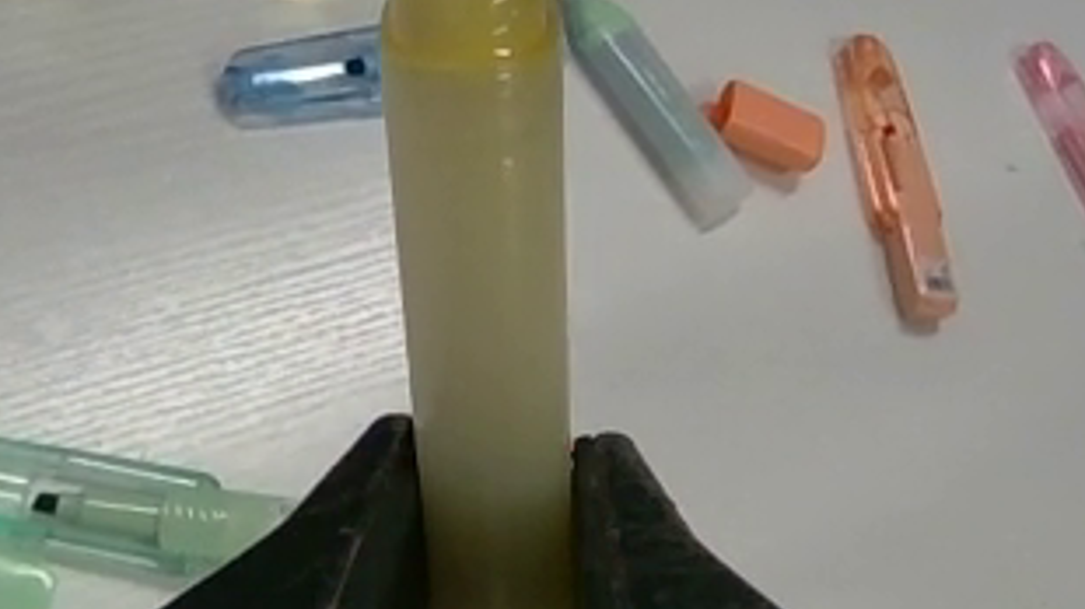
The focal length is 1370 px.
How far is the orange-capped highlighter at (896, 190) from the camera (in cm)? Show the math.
Physical size ≈ 11.6 cm
Edge pixels: (852, 41), (936, 323)
Apparent size = √((936 − 852)² + (323 − 41)²) = 294 px
Distance from the camera = focal length × physical size / apparent size = 1370 × 11.6 / 294 = 54.1 cm
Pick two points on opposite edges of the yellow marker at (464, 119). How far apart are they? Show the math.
Physical size ≈ 1.4 cm
Edge pixels: (390, 132), (563, 104)
Apparent size = √((563 − 390)² + (132 − 104)²) = 175 px
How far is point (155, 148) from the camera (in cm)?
40.3
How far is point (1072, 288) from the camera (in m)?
0.543
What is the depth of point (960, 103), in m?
0.557
